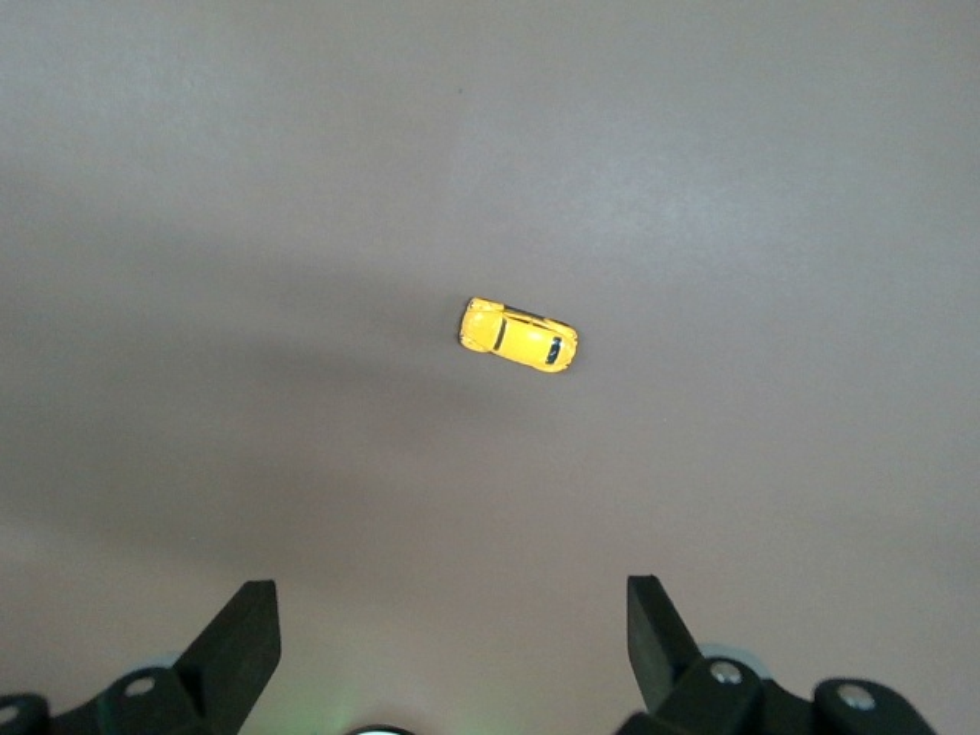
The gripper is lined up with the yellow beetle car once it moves 1.9 inches to the right and 1.7 inches up.
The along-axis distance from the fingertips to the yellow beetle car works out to 14.0 inches.
